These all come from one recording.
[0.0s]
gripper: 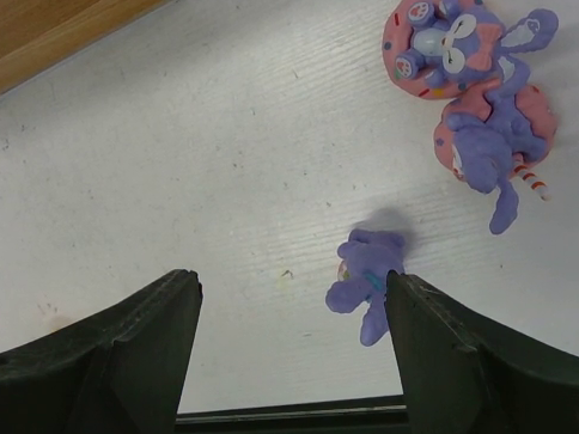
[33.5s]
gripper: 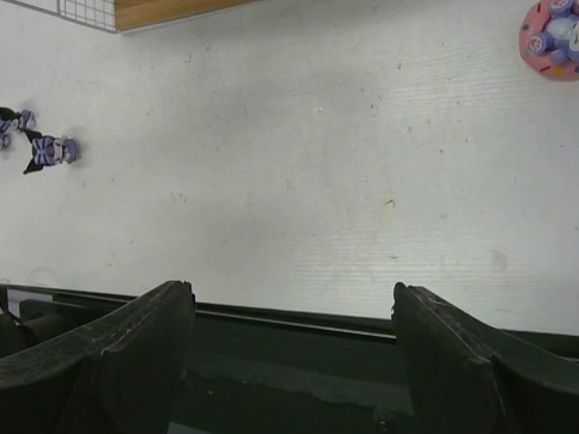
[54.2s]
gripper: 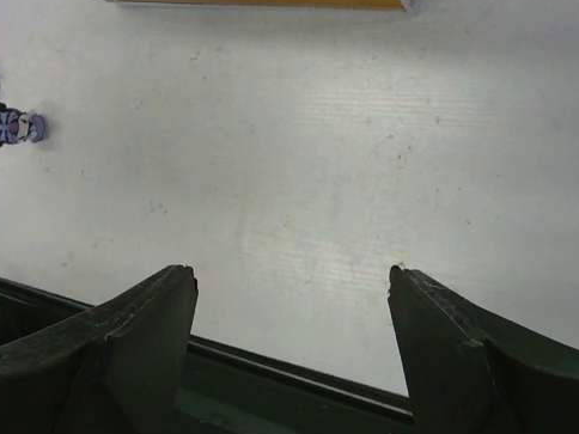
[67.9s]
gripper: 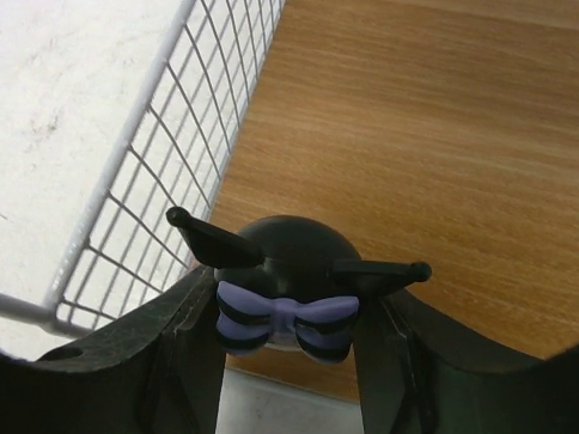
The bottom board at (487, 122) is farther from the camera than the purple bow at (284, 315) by 3 in.
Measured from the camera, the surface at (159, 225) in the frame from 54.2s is 18 in away.
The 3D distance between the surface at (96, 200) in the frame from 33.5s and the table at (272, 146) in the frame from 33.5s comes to 10 in.
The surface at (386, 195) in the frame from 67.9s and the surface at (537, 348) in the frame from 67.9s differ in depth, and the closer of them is the surface at (537, 348) in the frame from 67.9s.
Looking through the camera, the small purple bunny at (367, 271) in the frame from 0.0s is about 10 in away.
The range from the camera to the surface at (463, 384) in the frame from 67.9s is 2 in.
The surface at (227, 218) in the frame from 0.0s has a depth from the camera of 14 in.
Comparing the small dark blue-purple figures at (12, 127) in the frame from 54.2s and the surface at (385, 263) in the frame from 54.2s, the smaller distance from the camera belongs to the surface at (385, 263) in the frame from 54.2s.
